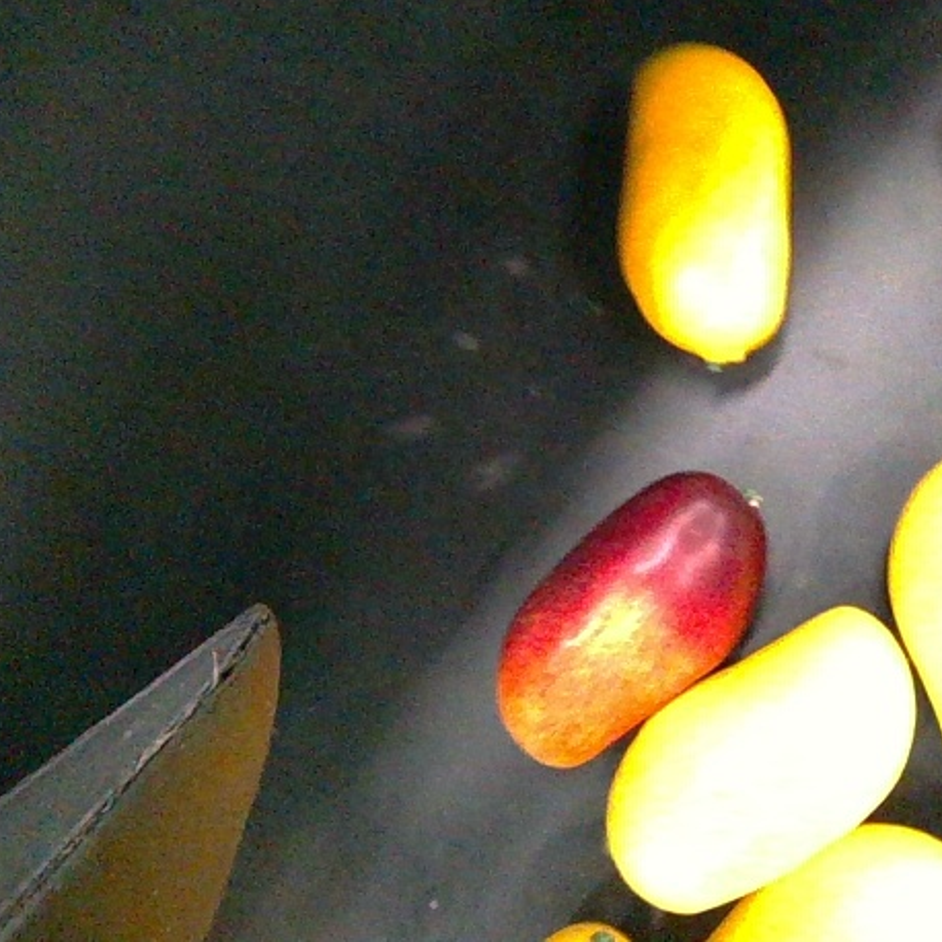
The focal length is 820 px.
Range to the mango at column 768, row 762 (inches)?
9.3 in
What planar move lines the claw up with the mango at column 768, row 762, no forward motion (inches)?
Right: 2.2 in, then down: 4.9 in
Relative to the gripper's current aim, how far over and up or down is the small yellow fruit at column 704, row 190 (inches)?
Right: 1.7 in, then up: 0.4 in
